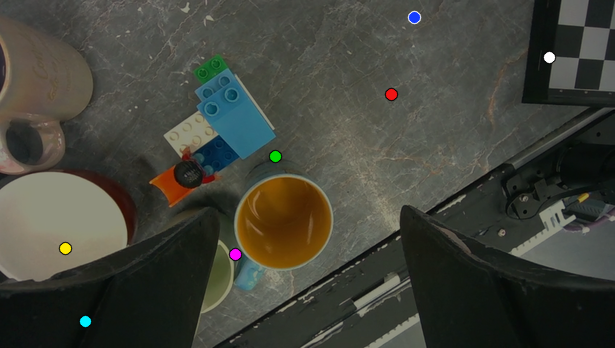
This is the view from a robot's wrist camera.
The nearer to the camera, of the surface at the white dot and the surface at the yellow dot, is the surface at the yellow dot.
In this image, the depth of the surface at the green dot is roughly 37.1cm.
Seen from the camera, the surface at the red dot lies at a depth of 37.9cm.
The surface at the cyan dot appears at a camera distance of 6.2cm.
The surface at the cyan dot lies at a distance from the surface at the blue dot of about 41.0cm.
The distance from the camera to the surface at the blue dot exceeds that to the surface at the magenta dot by 6.1cm.
